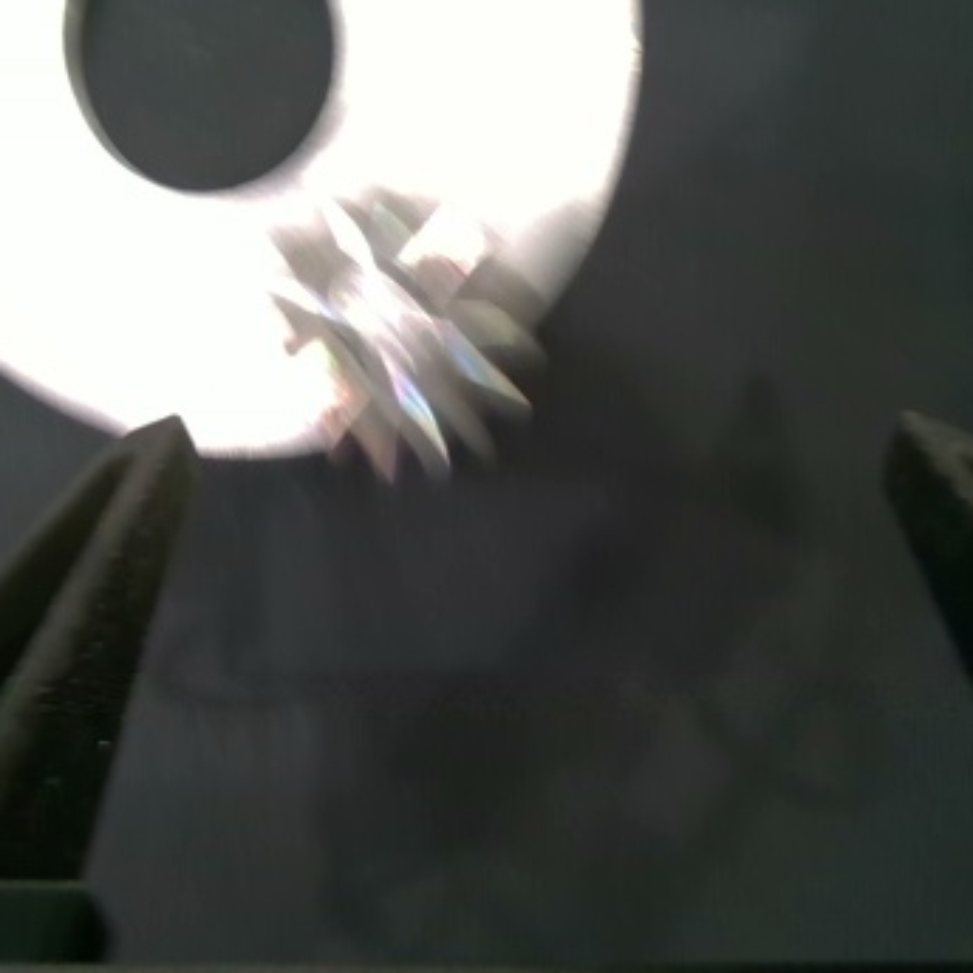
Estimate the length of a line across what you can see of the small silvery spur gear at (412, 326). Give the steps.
Actual size ~ 4.6 cm
Edges: (369, 198), (449, 437)
Apparent size = sqrt((449 - 369)**2 + (437 - 198)**2) = 252 px
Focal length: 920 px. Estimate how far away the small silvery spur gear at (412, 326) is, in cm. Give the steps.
Distance = focal length * actual size / apparent size = 920 * 4.6 / 252 = 16.8 cm
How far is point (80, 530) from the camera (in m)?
0.10
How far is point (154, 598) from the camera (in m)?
0.11
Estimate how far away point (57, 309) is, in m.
0.16
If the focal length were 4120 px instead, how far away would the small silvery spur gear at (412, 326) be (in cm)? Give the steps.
Distance = focal length * actual size / apparent size = 4120 * 4.6 / 252 = 75.2 cm
